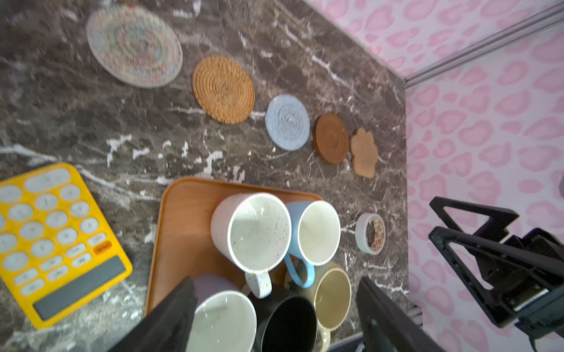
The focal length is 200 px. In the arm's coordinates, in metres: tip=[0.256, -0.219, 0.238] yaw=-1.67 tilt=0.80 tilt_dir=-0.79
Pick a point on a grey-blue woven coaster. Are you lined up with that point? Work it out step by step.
Grey-blue woven coaster: pixel (286, 120)
Where the gripper would land if lowered straight down: (184, 232)
Gap right in the picture: about 0.175 m
Gap up in the picture: about 0.189 m
Picture right, in the arm's axes = (cos(yaw), sin(yaw)) = (cos(-1.67), sin(-1.67)) = (-0.099, -0.995)
Picture up, in the arm's axes = (-sin(yaw), cos(yaw)) = (0.995, -0.099)
Move = gap right * picture right + gap up * picture up = 0.175 * (-0.099, -0.995) + 0.189 * (0.995, -0.099) = (0.171, -0.193) m
Goal = tip + move = (0.256, -0.219) + (0.171, -0.193) = (0.427, -0.412) m
Distance to move = sqrt(0.171^2 + (-0.193)^2) = 0.258 m
Lined up (within 0.02 m)? 0.258 >= 0.02, so no
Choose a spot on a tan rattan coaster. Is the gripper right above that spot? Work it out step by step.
Tan rattan coaster: pixel (224, 91)
Where the gripper would land if lowered straight down: (184, 232)
Gap right in the picture: about 0.049 m
Gap up in the picture: about 0.211 m
Picture right, in the arm's axes = (cos(yaw), sin(yaw)) = (cos(-1.67), sin(-1.67)) = (-0.099, -0.995)
Picture up, in the arm's axes = (-sin(yaw), cos(yaw)) = (0.995, -0.099)
Move = gap right * picture right + gap up * picture up = 0.049 * (-0.099, -0.995) + 0.211 * (0.995, -0.099) = (0.205, -0.070) m
Goal = tip + move = (0.256, -0.219) + (0.205, -0.070) = (0.461, -0.289) m
Distance to move = sqrt(0.205^2 + (-0.070)^2) = 0.217 m
Lined up (within 0.02 m)? 0.217 >= 0.02, so no
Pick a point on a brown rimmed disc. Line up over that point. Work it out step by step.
Brown rimmed disc: pixel (330, 131)
Where the gripper would land if lowered straight down: (184, 232)
Gap right in the picture: about 0.295 m
Gap up in the picture: about 0.190 m
Picture right, in the arm's axes = (cos(yaw), sin(yaw)) = (cos(-1.67), sin(-1.67)) = (-0.099, -0.995)
Picture up, in the arm's axes = (-sin(yaw), cos(yaw)) = (0.995, -0.099)
Move = gap right * picture right + gap up * picture up = 0.295 * (-0.099, -0.995) + 0.190 * (0.995, -0.099) = (0.160, -0.312) m
Goal = tip + move = (0.256, -0.219) + (0.160, -0.312) = (0.416, -0.531) m
Distance to move = sqrt(0.160^2 + (-0.312)^2) = 0.351 m
Already lined up (within 0.02 m)? 0.351 >= 0.02, so no
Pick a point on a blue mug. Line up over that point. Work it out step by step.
Blue mug: pixel (314, 216)
Where the gripper would land if lowered straight down: (184, 232)
Gap right in the picture: about 0.183 m
Gap up in the picture: about 0.016 m
Picture right, in the arm's axes = (cos(yaw), sin(yaw)) = (cos(-1.67), sin(-1.67)) = (-0.099, -0.995)
Picture up, in the arm's axes = (-sin(yaw), cos(yaw)) = (0.995, -0.099)
Move = gap right * picture right + gap up * picture up = 0.183 * (-0.099, -0.995) + 0.016 * (0.995, -0.099) = (-0.002, -0.184) m
Goal = tip + move = (0.256, -0.219) + (-0.002, -0.184) = (0.254, -0.403) m
Distance to move = sqrt((-0.002)^2 + (-0.184)^2) = 0.184 m
Already lined up (within 0.02 m)? 0.184 >= 0.02, so no
